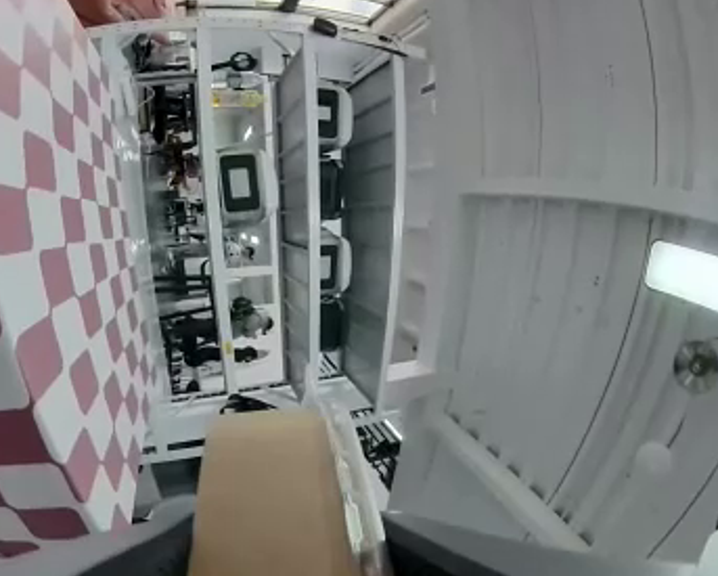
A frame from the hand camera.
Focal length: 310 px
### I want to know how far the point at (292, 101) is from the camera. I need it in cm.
161.4 cm

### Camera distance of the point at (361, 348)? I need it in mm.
2144 mm

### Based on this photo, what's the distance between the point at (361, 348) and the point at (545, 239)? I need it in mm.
1489 mm

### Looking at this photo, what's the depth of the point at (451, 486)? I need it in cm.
289.2 cm

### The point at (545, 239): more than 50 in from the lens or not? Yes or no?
yes

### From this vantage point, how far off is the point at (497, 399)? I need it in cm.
253.9 cm

